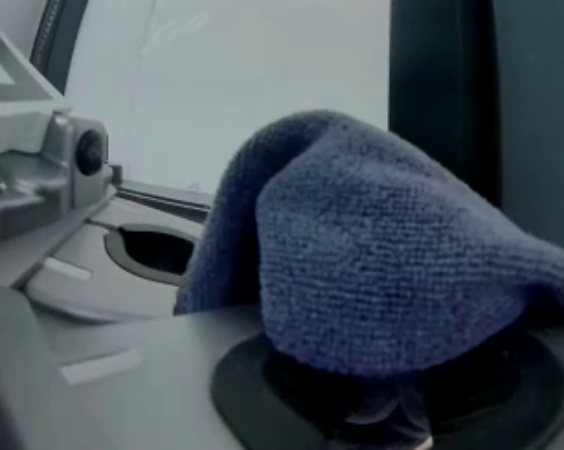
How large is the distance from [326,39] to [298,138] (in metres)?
0.187

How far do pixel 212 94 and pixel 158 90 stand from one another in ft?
0.370

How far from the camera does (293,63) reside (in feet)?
0.753

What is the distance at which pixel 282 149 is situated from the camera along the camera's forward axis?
8.0 centimetres

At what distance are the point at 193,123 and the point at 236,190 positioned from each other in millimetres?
268

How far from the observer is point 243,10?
0.847 ft

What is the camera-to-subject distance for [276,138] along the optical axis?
7.9 centimetres

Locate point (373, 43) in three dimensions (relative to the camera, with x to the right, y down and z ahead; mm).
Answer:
(64, -144, 182)

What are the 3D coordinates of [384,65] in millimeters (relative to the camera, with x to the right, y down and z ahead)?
(72, -123, 181)

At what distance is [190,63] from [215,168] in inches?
5.35

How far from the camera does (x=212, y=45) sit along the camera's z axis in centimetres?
28.9

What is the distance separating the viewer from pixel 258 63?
25.3cm

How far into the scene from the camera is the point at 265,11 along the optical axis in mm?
241

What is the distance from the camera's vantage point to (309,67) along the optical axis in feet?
0.722
